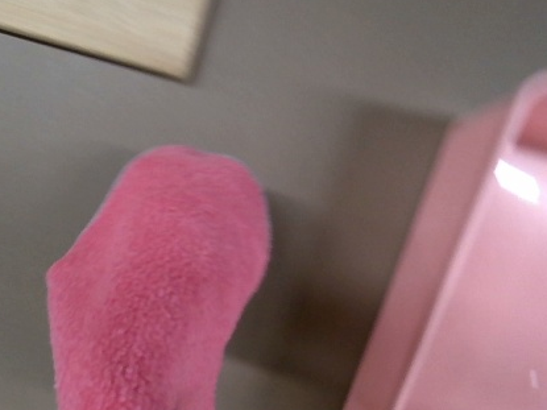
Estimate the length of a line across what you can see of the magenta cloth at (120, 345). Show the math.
True span ≈ 6.1 cm
Endpoints: (51, 332), (220, 365)
Span in the image = √((220 − 51)² + (365 − 332)²) = 172 px
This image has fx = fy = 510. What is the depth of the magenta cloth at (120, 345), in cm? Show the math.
Distance from the camera = focal length × true span ÷ span in the image = 510 × 6.1 ÷ 172 = 18.1 cm
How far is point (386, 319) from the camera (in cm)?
32.9
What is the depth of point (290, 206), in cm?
33.9
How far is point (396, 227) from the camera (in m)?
0.336
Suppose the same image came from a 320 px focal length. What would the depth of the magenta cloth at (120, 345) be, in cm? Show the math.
Distance from the camera = focal length × true span ÷ span in the image = 320 × 6.1 ÷ 172 = 11.3 cm
